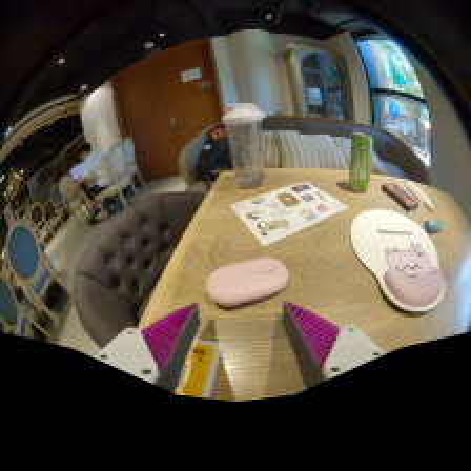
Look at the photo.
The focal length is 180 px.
[request] To narrow the gap between the green bottle at (362, 144) and the pale pink computer mouse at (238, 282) by nudging only the pale pink computer mouse, which side of the pale pink computer mouse do you touch, left or right, in the camera's view?
[reply] left
[request] If someone blew on the green bottle at (362, 144) from the side facing away from the middle of the photo, which way would it drift in the image, left or right?
[reply] left
